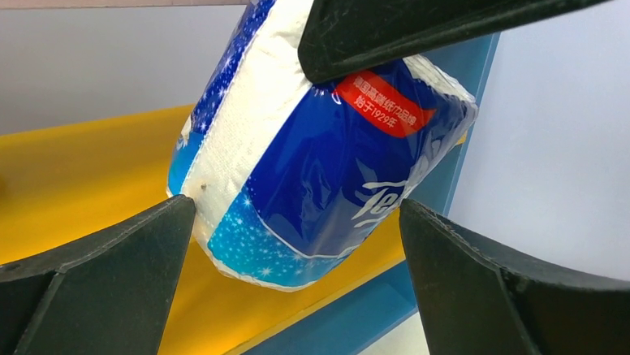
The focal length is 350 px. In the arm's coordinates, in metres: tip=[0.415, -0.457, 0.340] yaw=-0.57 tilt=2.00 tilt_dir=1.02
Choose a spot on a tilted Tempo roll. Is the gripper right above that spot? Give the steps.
Tilted Tempo roll: pixel (312, 152)
Going straight down, the gripper lands at: (294, 204)
Error right in the picture ≈ 0.006 m
Error up in the picture ≈ -0.016 m, after correcting for the viewing angle (in raw pixels, the point is above the landing spot)
Picture right, in the arm's axes = (cos(yaw), sin(yaw)) = (cos(-0.57), sin(-0.57)) = (0.842, -0.540)
Picture up, in the arm's axes = (-sin(yaw), cos(yaw)) = (0.540, 0.842)
Move = error right × picture right + error up × picture up = 0.006 × (0.842, -0.540) + (-0.016) × (0.540, 0.842) = (-0.004, -0.017) m
Target = tip + move = (0.415, -0.457) + (-0.004, -0.017) = (0.411, -0.474) m
Length of the move = √((-0.004)² + (-0.017)²) = 0.017 m
Lined up (within 0.02 m)? 0.017 < 0.02, so yes
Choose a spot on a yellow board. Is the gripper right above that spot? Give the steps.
Yellow board: pixel (71, 175)
Going straight down, the gripper lands at: (294, 204)
Error right in the picture ≈ -0.160 m
Error up in the picture ≈ 0.088 m
Picture right, in the arm's axes = (cos(yaw), sin(yaw)) = (cos(-0.57), sin(-0.57)) = (0.842, -0.540)
Picture up, in the arm's axes = (-sin(yaw), cos(yaw)) = (0.540, 0.842)
Move = error right × picture right + error up × picture up = -0.160 × (0.842, -0.540) + 0.088 × (0.540, 0.842) = (-0.087, 0.160) m
Target = tip + move = (0.415, -0.457) + (-0.087, 0.160) = (0.328, -0.297) m
Length of the move = √((-0.087)² + 0.160²) = 0.182 m
Lined up (within 0.02 m)? 0.182 ≥ 0.02, so no
